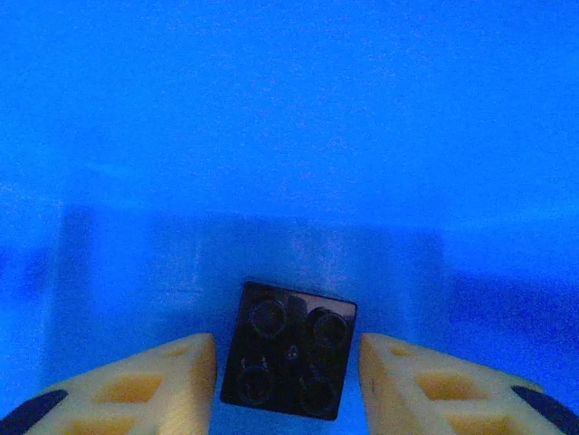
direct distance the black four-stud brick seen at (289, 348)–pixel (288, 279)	0.02 m
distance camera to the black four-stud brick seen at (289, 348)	0.10 m
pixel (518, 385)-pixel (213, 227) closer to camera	pixel (518, 385)
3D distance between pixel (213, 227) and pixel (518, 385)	0.09 m
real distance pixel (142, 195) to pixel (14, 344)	0.06 m
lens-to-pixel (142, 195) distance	0.10 m
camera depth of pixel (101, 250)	0.11 m
